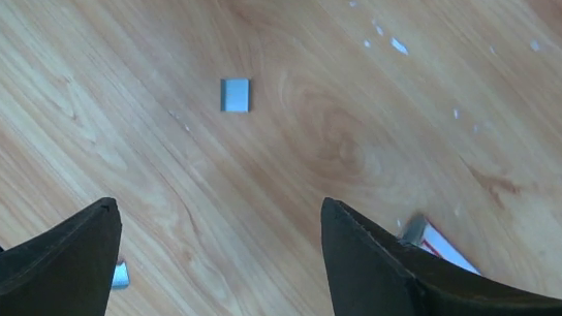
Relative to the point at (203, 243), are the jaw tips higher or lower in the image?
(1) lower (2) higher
(2)
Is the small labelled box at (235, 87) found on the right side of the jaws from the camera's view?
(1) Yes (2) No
(1)
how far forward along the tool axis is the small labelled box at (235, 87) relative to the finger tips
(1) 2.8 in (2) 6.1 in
(1)
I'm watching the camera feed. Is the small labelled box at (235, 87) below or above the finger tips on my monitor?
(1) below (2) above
(2)
